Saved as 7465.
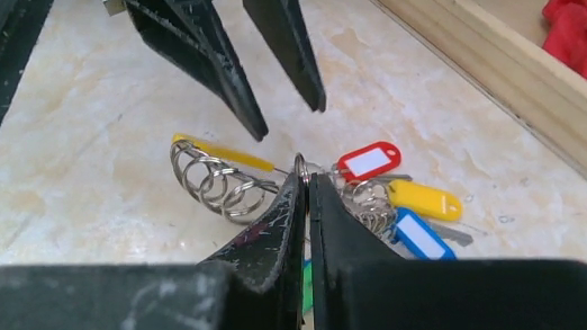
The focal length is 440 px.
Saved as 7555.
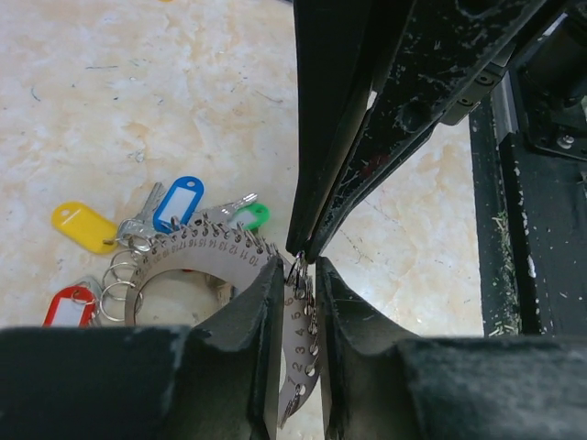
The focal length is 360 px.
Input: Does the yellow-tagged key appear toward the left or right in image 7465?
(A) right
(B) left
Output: A
